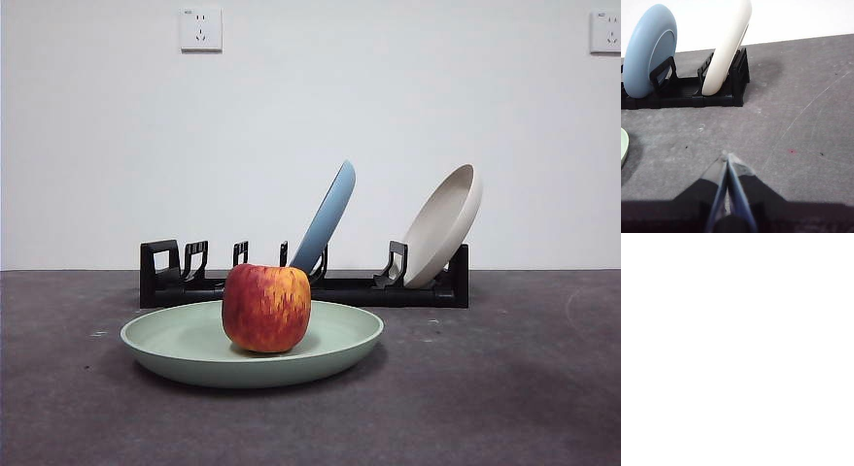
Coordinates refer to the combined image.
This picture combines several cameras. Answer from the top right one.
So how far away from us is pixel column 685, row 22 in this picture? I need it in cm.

about 74.1 cm

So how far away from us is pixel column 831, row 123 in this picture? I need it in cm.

about 34.0 cm

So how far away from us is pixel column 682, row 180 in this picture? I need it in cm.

about 28.6 cm

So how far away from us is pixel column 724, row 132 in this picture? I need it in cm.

about 36.1 cm

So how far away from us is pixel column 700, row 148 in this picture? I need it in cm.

about 33.6 cm

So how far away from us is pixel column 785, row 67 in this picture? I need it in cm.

about 54.4 cm

